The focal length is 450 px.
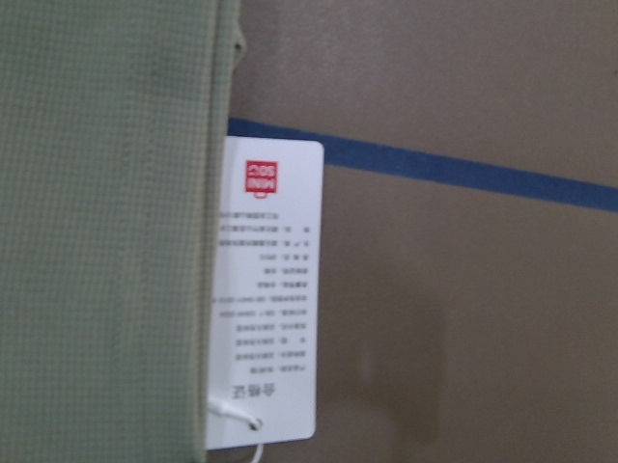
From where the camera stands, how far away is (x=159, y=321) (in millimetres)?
129

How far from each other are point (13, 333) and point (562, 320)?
190 mm

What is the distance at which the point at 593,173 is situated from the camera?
18.0 cm

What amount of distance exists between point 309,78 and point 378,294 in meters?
0.078

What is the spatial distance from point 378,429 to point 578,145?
0.444 feet

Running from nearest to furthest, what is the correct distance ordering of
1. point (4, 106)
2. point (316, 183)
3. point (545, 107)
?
point (4, 106) < point (316, 183) < point (545, 107)

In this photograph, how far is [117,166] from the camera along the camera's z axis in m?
0.127

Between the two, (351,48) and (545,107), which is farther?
(545,107)

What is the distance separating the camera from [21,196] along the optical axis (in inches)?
4.77

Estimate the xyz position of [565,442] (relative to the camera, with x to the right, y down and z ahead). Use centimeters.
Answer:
(10.3, 8.5, 17.9)

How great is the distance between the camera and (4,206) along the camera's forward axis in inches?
4.73

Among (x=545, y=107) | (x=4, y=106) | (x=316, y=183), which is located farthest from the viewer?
(x=545, y=107)

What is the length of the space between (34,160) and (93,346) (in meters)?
0.054

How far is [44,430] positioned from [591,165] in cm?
21.2

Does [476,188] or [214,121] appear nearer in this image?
[214,121]

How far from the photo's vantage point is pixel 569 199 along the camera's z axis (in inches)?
6.98

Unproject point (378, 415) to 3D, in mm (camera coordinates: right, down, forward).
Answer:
(24, 65, 158)

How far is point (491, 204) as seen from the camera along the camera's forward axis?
0.168 m

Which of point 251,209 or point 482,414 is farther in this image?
point 482,414

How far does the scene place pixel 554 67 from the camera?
17.5cm

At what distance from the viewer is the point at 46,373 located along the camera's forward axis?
123 millimetres

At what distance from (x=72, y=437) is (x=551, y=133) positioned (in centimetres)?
19.4

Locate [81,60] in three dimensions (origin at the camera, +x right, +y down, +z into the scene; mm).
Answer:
(-63, -47, 123)
